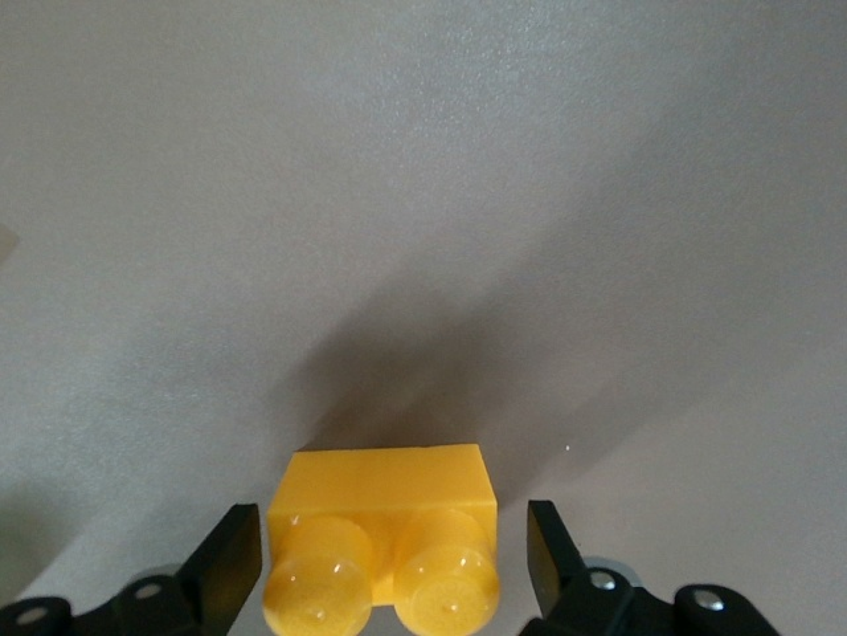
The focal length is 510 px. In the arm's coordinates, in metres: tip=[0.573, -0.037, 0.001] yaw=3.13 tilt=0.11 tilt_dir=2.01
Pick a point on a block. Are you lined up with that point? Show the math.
Block: pixel (383, 522)
Spot straight below the gripper: (395, 517)
Error right in the image: about -0.003 m
Error up in the image: about 0.013 m
Image right, in the arm's axes = (cos(yaw), sin(yaw)) = (cos(3.13), sin(3.13)) = (-1.000, 0.012)
Image up, in the arm's axes = (-sin(yaw), cos(yaw)) = (-0.012, -1.000)
Move = error right * image right + error up * image up = -0.003 * (-1.000, 0.012) + 0.013 * (-0.012, -1.000) = (0.003, -0.013) m
Target = tip + move = (0.573, -0.037) + (0.003, -0.013) = (0.576, -0.050) m
Distance to move = sqrt(0.003^2 + (-0.013)^2) = 0.013 m
Lined up (within 0.02 m)? 0.013 < 0.02, so yes
